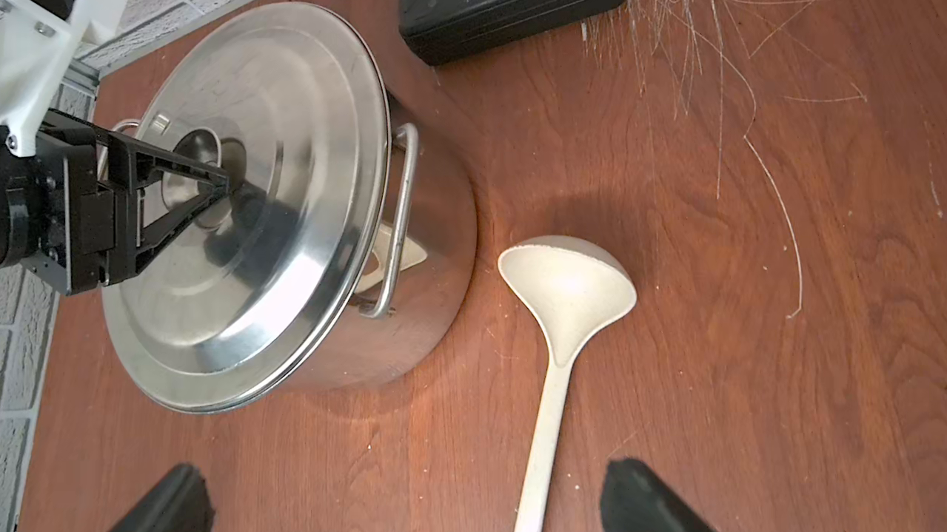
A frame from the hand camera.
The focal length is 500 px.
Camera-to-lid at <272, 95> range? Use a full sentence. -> The camera sees the lid at <272, 95> at a depth of 32.9 centimetres.
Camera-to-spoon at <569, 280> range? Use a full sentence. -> The camera sees the spoon at <569, 280> at a depth of 33.3 centimetres.
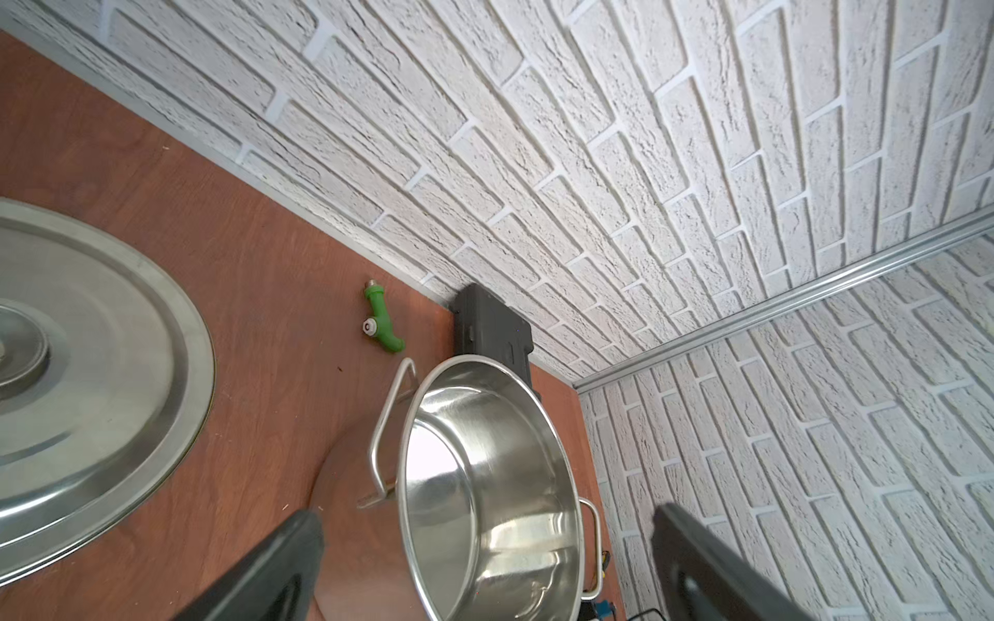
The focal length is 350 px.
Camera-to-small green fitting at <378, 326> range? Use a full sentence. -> The camera sees the small green fitting at <378, 326> at a depth of 48.1 centimetres.
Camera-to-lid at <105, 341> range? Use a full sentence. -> The camera sees the lid at <105, 341> at a depth of 27.9 centimetres.
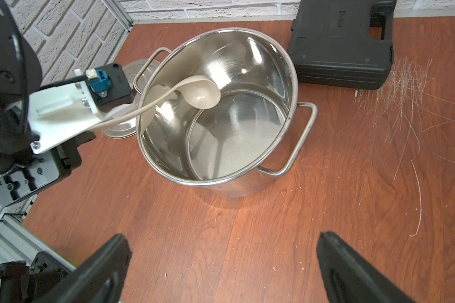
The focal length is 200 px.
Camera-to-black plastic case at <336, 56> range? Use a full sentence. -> The camera sees the black plastic case at <336, 56> at a depth of 39.0 centimetres.
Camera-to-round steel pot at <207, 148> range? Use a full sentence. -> The camera sees the round steel pot at <207, 148> at a depth of 46.1 centimetres.
